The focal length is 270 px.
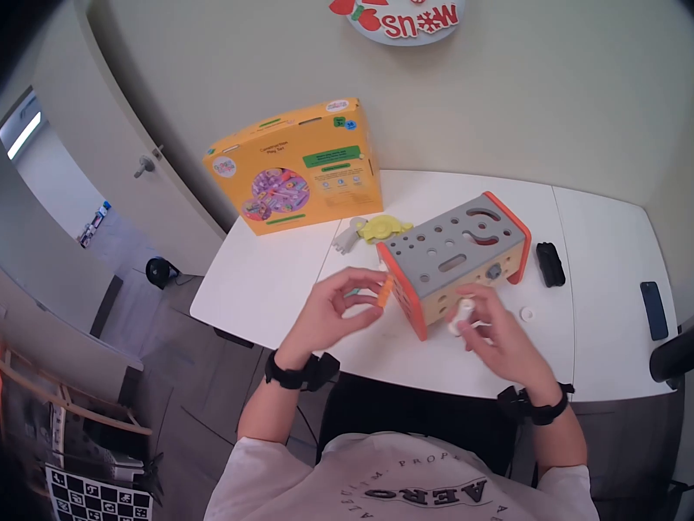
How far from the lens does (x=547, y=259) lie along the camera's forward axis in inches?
19.05

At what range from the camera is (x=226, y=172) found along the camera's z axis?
594 millimetres

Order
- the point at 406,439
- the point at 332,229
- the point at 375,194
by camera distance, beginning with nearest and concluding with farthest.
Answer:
the point at 406,439 < the point at 375,194 < the point at 332,229

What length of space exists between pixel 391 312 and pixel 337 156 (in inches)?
14.01

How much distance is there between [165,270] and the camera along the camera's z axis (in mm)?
1865

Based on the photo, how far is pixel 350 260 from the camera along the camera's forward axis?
0.67m

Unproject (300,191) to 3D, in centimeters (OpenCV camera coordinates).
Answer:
(-12.0, -17.5, 65.8)

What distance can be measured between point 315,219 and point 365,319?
1.561 feet

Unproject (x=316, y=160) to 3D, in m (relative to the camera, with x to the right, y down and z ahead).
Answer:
(-0.072, -0.227, 0.576)

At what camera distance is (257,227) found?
2.507ft

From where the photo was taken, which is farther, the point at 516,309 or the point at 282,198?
the point at 282,198

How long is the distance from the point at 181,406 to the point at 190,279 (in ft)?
3.43

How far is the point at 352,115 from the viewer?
0.48 meters

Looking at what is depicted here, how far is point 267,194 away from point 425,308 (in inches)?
19.24

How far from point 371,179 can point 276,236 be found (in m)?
0.33

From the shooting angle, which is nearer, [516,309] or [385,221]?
[516,309]

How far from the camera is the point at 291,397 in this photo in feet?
1.19

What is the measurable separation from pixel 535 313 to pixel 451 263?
0.810ft

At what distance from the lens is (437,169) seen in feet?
2.35

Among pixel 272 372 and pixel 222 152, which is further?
pixel 222 152

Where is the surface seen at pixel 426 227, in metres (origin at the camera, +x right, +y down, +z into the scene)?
(0.138, -0.058, 0.447)

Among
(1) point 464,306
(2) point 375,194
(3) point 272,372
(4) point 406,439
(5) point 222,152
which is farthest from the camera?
(2) point 375,194

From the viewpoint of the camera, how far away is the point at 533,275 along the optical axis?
48.4 cm
